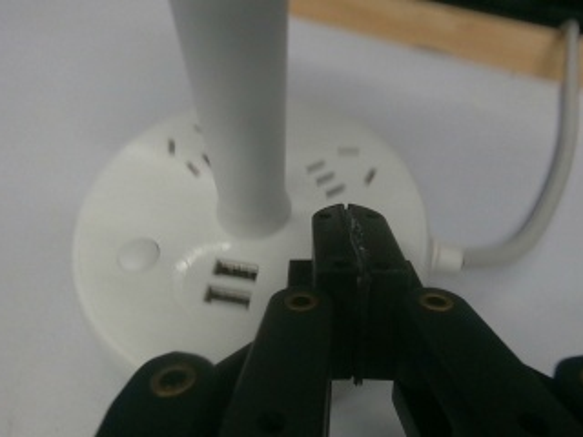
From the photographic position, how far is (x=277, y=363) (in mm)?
58

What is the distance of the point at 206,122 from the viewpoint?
9.3 cm

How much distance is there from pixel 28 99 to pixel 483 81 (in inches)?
9.61

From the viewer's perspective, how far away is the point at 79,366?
0.131m

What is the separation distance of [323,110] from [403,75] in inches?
3.44

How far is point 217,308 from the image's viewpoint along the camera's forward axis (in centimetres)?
11.2

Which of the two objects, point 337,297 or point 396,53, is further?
point 396,53

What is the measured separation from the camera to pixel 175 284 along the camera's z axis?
116mm

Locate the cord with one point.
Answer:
[558, 173]

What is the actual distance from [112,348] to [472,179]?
15.8 cm

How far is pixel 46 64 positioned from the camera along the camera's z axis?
22.1 cm

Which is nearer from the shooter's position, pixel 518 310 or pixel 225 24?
pixel 225 24

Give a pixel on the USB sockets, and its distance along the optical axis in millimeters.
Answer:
(235, 270), 119 millimeters

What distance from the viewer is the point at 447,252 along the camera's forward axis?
0.131 meters

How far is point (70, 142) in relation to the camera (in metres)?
0.188

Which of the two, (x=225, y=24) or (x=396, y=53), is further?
(x=396, y=53)

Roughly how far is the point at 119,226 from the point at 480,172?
15.4 centimetres

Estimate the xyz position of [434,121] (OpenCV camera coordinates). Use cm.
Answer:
(7.3, -5.0, 20.0)

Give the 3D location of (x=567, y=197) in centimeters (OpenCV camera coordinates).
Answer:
(12.5, -0.9, 17.3)
